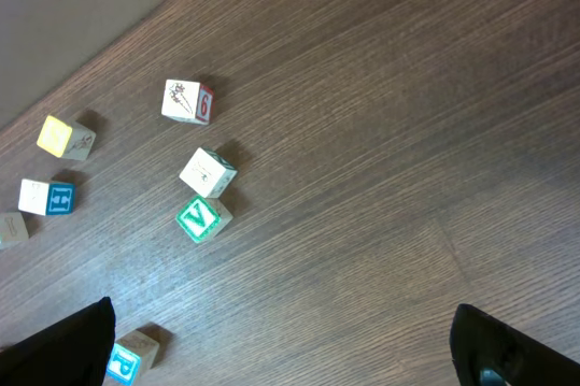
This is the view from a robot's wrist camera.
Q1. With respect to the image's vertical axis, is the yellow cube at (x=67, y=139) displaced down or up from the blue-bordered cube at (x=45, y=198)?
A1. Up.

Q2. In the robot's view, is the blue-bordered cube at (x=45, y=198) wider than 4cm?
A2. No.

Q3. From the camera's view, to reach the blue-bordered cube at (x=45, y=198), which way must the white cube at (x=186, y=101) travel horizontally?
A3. Left.

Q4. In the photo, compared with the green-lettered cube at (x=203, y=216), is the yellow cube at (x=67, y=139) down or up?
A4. Up.

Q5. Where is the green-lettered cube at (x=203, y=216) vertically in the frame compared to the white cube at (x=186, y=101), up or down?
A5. Down.

